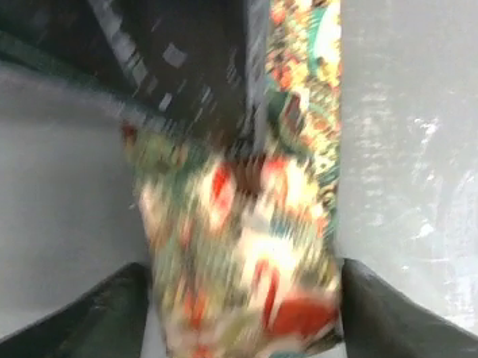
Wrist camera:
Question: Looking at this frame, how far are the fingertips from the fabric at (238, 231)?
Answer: Around 3.8 cm, I'd say.

